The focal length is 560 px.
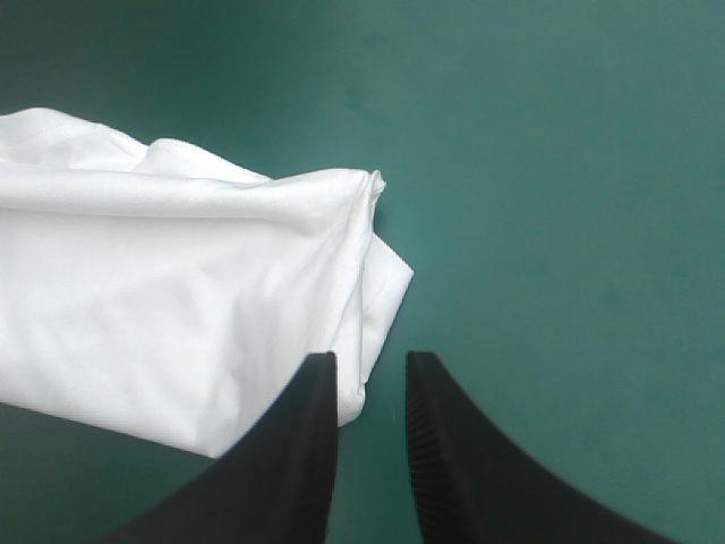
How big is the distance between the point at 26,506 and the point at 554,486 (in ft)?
1.14

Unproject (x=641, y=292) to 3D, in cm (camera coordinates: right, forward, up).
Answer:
(16.6, 33.4, -2.8)

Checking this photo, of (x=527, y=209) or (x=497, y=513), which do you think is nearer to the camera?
(x=497, y=513)

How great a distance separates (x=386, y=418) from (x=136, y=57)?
297 millimetres

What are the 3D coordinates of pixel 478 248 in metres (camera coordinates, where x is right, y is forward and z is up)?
(0.073, 0.347, -0.002)

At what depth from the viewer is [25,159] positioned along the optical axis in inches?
13.79

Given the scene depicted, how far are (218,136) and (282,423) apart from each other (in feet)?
1.03

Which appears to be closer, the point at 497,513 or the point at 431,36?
the point at 497,513

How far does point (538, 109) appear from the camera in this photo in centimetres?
36.9

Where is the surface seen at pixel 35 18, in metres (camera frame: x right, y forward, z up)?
(-0.235, 0.408, 0.164)

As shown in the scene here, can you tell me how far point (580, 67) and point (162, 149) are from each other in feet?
0.91

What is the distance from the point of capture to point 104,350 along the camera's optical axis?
33.7cm

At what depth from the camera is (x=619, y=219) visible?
13.66 inches

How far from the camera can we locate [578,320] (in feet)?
1.09

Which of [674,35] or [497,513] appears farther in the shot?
[674,35]

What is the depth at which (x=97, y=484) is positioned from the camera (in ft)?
1.05

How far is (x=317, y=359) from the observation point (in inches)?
4.44

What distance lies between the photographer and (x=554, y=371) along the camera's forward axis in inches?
12.80

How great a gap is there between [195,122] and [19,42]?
0.487 feet

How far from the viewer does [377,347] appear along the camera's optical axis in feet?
1.04

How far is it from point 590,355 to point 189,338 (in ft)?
0.77
